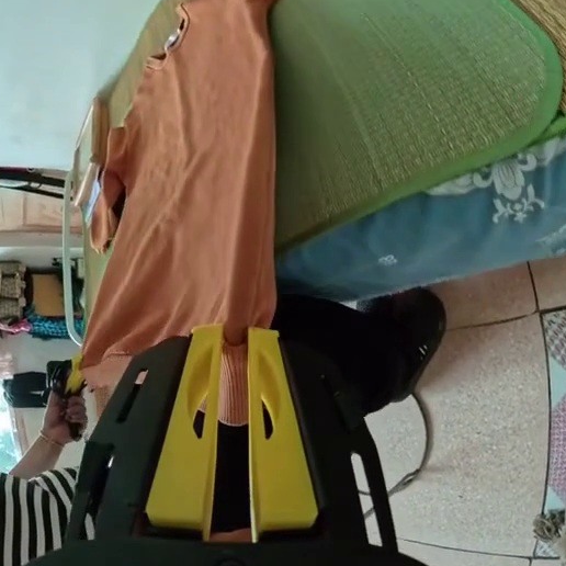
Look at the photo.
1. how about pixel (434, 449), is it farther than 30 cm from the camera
Yes
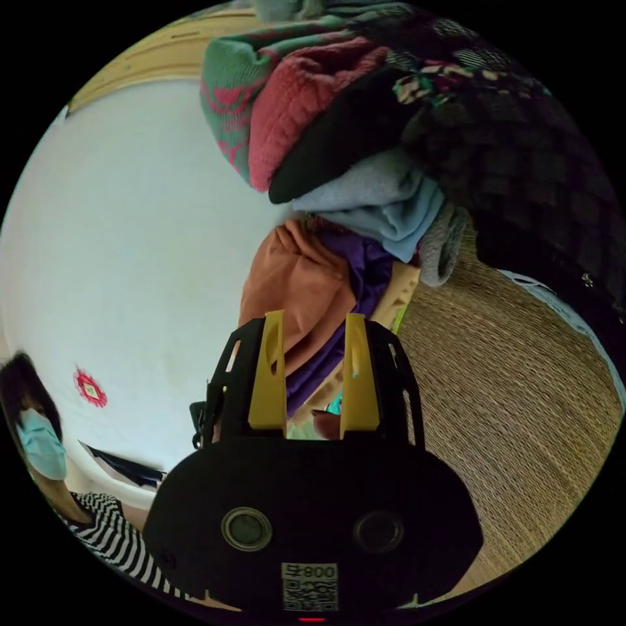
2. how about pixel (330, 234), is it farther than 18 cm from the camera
Yes
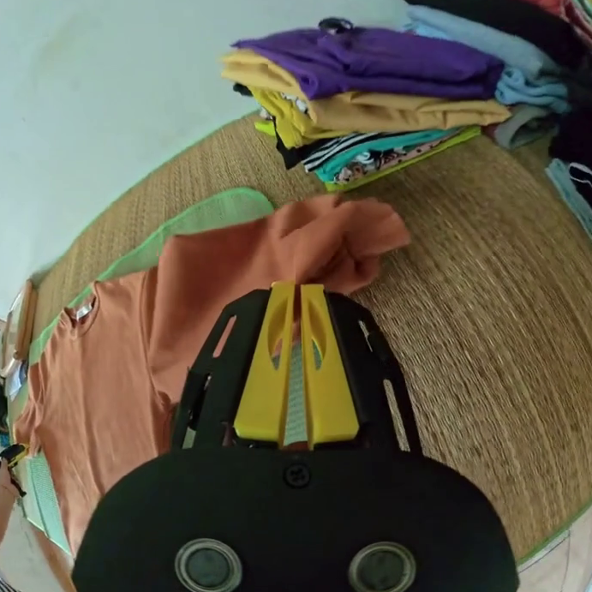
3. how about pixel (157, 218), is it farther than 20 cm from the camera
Yes
